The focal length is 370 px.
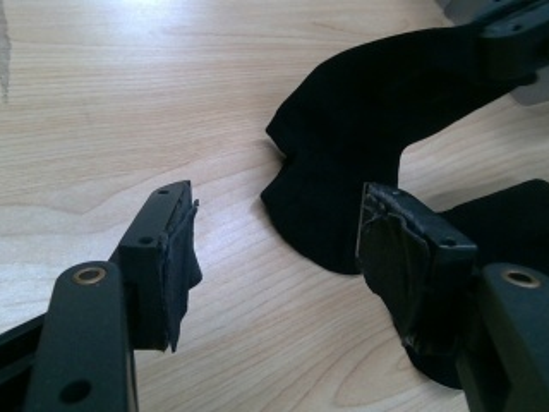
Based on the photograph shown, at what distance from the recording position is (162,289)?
0.074 metres

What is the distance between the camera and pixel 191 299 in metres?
0.161

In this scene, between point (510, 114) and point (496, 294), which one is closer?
point (496, 294)

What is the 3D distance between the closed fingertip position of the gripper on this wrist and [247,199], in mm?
83

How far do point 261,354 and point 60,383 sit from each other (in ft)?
0.414

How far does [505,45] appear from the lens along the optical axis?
134 mm

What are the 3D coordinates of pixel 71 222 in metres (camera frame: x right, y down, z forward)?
(-0.089, 0.007, 0.155)

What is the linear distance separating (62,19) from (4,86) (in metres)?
0.056

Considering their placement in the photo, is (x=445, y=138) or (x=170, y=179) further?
(x=445, y=138)

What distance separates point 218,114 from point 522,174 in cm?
23.3

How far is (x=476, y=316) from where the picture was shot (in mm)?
74

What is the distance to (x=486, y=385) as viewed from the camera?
0.070 metres

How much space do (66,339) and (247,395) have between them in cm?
11.9

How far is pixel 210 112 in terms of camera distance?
209 millimetres

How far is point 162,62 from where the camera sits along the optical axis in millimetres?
211

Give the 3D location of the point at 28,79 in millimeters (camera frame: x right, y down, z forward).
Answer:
(-124, -64, 174)

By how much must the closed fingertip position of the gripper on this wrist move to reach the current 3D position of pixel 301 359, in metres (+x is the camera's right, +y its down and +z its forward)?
(0.012, 0.063, 0.056)

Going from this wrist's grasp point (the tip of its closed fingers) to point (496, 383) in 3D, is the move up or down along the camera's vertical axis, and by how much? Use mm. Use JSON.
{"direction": "down", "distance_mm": 25}

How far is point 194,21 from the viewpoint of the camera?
23.5 centimetres

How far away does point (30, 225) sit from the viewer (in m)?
0.148

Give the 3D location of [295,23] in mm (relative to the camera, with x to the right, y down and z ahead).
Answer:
(15, -134, 273)

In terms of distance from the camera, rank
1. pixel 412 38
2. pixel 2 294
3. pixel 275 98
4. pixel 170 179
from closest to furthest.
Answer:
pixel 2 294
pixel 412 38
pixel 170 179
pixel 275 98

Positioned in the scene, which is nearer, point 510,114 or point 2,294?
point 2,294

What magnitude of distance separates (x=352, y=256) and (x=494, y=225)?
104mm

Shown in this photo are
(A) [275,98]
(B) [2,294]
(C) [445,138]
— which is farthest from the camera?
(C) [445,138]

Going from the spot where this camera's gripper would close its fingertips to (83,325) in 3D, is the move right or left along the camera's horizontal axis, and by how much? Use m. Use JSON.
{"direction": "left", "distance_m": 0.030}

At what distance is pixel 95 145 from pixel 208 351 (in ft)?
0.363
